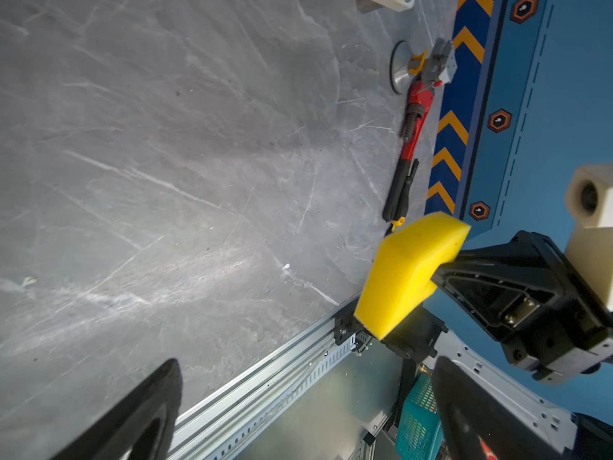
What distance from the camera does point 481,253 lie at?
0.209 metres

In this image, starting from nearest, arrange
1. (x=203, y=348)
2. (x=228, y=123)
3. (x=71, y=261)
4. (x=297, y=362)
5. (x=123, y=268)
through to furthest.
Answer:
(x=71, y=261), (x=123, y=268), (x=228, y=123), (x=203, y=348), (x=297, y=362)

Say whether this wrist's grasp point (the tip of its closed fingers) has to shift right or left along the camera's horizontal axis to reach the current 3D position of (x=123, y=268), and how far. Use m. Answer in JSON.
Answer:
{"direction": "left", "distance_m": 0.158}

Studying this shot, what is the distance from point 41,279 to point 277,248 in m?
0.220

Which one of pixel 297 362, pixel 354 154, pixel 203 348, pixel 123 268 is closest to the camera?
pixel 123 268

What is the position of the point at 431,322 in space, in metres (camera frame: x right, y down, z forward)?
(0.224, 0.154, 0.461)

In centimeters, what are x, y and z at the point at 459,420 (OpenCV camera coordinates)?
(4.9, 5.7, 8.3)

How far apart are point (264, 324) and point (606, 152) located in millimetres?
683

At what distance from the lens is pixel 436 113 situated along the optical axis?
58.0 cm

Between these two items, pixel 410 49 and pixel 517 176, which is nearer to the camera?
pixel 410 49

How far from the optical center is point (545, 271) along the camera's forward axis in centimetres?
18.7

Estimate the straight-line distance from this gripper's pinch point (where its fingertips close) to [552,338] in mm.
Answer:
200

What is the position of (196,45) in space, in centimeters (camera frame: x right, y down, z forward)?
(-9.5, -15.0, 22.1)

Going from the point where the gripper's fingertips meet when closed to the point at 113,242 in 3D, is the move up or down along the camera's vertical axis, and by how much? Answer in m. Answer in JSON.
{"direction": "up", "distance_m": 0.039}

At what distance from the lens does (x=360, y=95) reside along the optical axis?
386mm

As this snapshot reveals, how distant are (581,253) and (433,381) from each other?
0.184 m

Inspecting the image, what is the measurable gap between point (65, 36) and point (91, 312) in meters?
0.192

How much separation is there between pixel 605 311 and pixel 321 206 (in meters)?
0.290

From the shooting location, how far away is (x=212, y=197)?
10.47 inches

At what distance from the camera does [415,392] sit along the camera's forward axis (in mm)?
801

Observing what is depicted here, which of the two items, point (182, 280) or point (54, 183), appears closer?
point (54, 183)

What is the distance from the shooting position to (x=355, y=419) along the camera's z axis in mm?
685

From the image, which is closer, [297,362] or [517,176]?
[297,362]

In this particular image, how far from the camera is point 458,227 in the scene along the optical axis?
0.198 m

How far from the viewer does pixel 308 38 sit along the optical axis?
298 mm

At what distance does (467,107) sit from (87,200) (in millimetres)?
736

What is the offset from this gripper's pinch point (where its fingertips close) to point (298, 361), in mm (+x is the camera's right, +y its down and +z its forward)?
(-13, 161, 350)
